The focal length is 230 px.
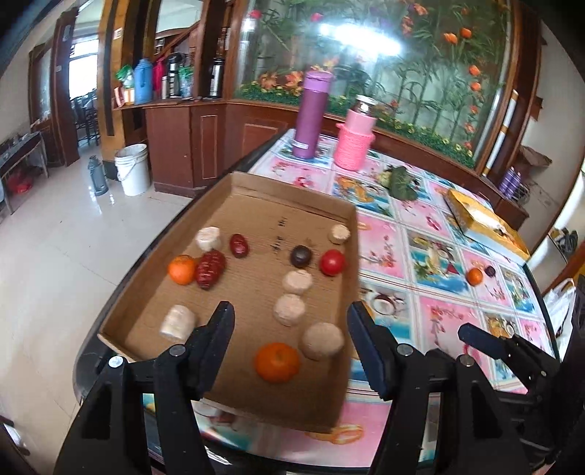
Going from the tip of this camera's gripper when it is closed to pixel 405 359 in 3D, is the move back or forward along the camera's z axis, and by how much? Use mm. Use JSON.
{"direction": "back", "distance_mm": 63}

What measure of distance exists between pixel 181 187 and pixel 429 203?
1602 mm

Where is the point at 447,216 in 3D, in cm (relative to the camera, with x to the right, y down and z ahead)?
(39.2, -7.5, 46.4)

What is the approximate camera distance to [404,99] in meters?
1.05

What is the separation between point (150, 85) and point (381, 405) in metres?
1.92

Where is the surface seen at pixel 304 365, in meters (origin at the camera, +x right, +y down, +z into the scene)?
(0.012, 0.107, 0.181)

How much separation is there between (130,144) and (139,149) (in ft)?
0.60

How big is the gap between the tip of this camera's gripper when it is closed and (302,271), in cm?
10.8

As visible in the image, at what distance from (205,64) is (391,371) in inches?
67.45

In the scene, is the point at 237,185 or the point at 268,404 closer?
the point at 268,404

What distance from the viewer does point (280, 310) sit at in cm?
19.9

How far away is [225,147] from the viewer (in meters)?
1.42

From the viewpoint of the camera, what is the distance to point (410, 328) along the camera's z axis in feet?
0.74

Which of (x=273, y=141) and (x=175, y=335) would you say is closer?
(x=175, y=335)

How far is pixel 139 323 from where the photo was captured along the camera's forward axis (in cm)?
17.7

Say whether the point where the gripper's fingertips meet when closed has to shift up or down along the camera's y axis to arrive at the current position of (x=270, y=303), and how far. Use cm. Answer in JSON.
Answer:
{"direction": "down", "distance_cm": 2.4}

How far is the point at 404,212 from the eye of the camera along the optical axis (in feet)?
1.37

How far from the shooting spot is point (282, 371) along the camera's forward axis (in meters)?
0.15

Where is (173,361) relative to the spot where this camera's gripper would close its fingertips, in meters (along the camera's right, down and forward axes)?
(-0.042, 0.007, -0.066)

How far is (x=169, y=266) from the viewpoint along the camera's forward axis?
208 millimetres

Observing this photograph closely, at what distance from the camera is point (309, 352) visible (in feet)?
0.58

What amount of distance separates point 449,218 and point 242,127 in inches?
51.87

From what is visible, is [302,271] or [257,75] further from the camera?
[257,75]

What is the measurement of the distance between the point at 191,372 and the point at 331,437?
153 mm

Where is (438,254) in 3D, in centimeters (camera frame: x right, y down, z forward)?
(26.2, 1.6, 33.8)

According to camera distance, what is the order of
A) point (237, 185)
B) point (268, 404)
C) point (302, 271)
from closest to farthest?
point (268, 404) → point (302, 271) → point (237, 185)

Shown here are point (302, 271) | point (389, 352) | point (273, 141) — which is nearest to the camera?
point (389, 352)
